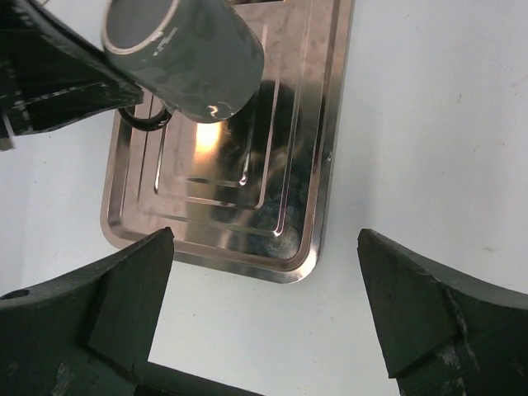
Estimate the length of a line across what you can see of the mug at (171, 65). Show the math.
Physical size ≈ 10.4 cm
Edge pixels: (113, 65), (263, 65)
Size in pixels = 263 − 113 = 150 px
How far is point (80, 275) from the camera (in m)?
0.092
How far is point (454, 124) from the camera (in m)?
0.265
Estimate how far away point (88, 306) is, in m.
0.080
